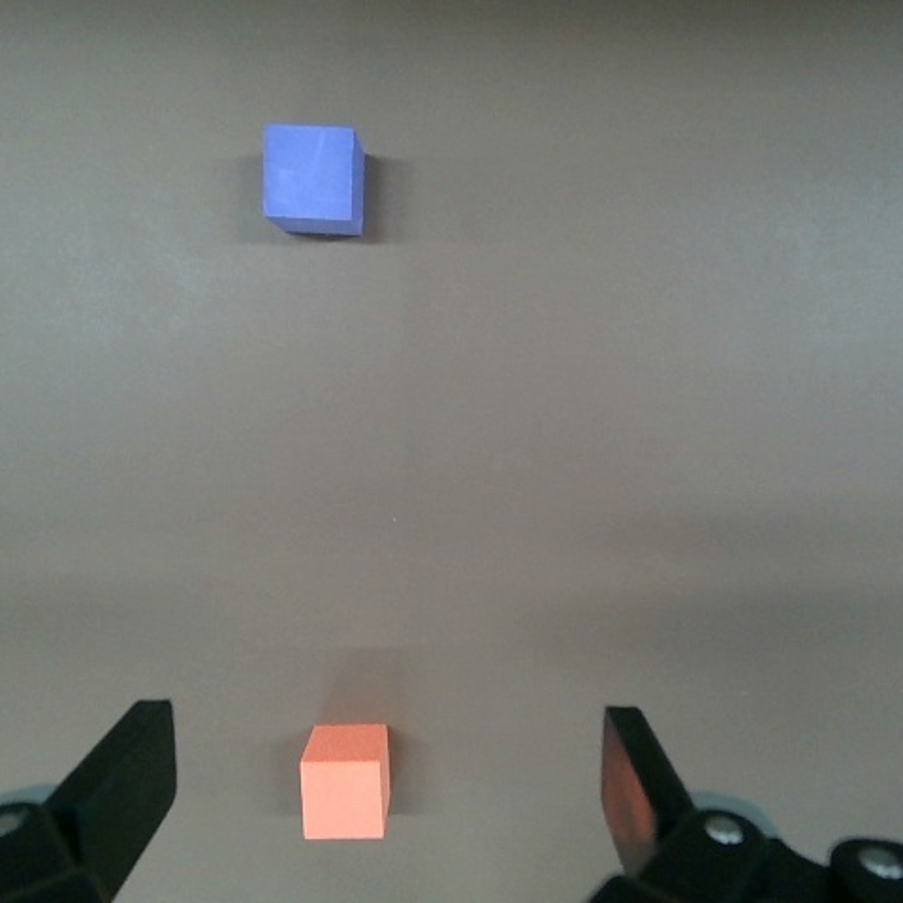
How far does the orange block seen at [345, 762] sit from the gripper fingertips?
Answer:
The fingertips are 41.8 cm from the orange block seen at [345, 762].
left/right distance from the fingertips to the blue block seen at [311, 160]
Answer:
Around 7.2 cm left.
Moving forward 62 cm along where it's aimed, does the hand stay short of the blue block seen at [311, 160]? (yes/no)
Answer:
no
